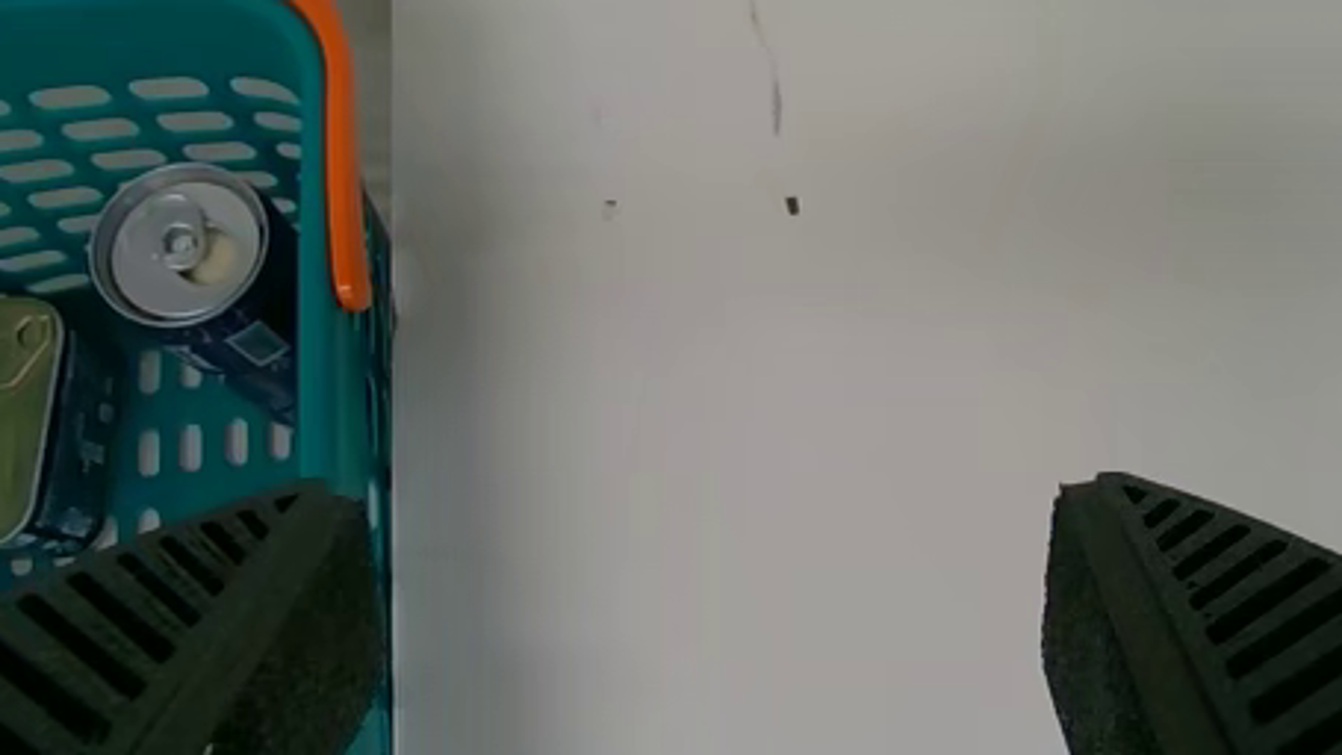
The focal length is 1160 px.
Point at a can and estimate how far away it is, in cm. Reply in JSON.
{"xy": [190, 249], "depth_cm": 34.9}
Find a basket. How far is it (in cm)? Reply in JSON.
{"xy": [19, 84], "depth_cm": 37.3}
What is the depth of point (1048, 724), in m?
0.33
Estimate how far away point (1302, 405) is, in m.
0.35
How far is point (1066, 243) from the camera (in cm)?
36.7
